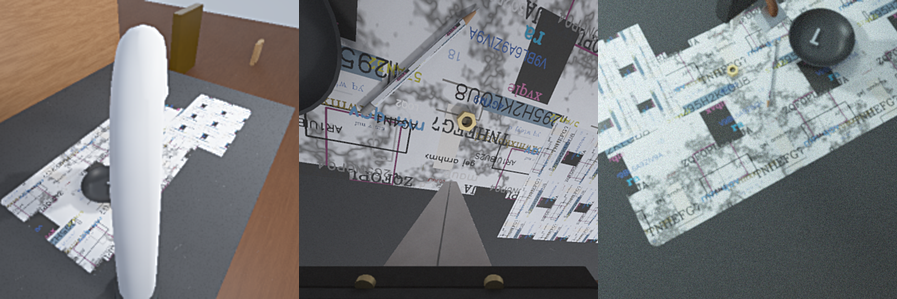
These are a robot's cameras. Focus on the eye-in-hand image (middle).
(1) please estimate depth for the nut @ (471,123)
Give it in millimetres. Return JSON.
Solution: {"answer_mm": 178}
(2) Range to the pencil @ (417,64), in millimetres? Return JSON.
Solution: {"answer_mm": 150}
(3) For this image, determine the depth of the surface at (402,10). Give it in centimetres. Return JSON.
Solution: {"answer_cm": 14.0}
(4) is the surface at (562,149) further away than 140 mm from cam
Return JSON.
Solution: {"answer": true}
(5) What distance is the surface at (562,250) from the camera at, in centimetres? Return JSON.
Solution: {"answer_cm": 31.0}
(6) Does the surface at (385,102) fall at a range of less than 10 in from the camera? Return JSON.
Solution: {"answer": true}
